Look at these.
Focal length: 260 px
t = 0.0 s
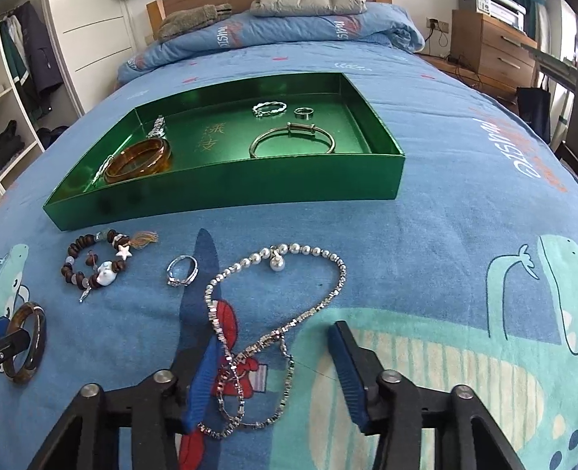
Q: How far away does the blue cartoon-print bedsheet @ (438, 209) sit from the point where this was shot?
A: approx. 155 millimeters
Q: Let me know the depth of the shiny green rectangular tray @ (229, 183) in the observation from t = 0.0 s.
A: approx. 155 millimeters
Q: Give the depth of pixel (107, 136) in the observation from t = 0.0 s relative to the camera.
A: approx. 247 millimeters
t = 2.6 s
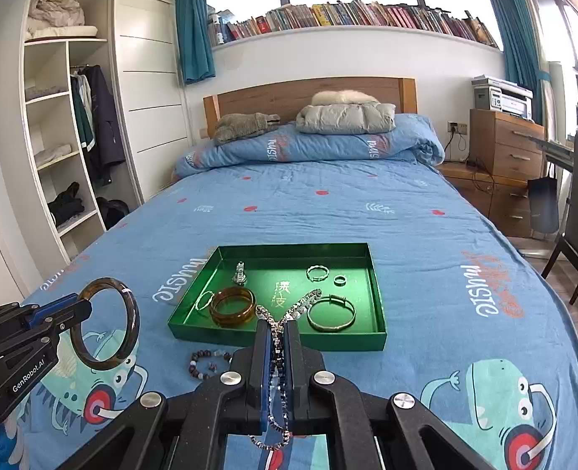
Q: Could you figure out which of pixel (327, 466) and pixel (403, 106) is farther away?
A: pixel (403, 106)
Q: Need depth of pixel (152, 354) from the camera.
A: approx. 316 millimeters
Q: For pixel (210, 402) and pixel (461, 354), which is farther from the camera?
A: pixel (461, 354)
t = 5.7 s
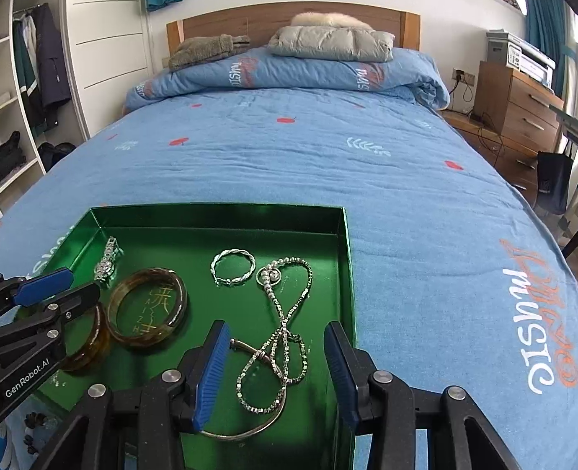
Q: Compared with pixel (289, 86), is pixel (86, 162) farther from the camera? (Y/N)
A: N
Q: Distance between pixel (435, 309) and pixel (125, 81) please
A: approx. 1914 millimeters
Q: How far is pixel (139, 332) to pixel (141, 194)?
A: approx. 236 millimeters
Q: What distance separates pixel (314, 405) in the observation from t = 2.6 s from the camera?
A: approx. 61 millimeters
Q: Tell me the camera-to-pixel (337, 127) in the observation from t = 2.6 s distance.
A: approx. 1267 millimeters
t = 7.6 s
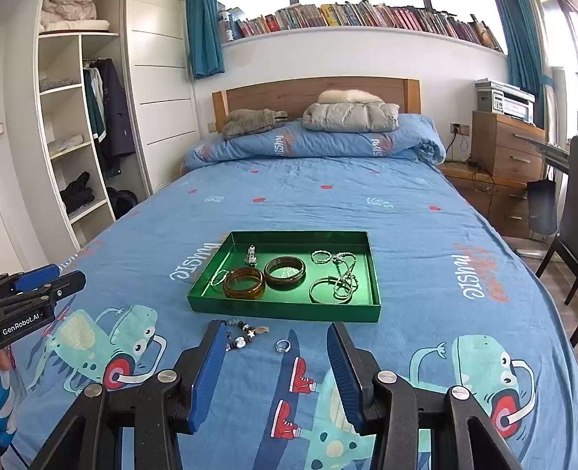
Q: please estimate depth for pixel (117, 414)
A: approx. 53 millimeters
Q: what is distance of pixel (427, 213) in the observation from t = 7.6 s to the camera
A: approx. 680 millimeters
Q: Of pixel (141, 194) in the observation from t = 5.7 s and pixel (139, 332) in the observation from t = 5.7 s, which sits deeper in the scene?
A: pixel (141, 194) in the observation from t = 5.7 s
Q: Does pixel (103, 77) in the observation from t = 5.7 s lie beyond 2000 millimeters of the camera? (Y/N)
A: N
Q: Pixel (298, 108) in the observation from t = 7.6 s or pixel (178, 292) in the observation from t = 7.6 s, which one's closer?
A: pixel (178, 292) in the observation from t = 7.6 s
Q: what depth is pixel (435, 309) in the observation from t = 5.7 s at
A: approx. 185 millimeters
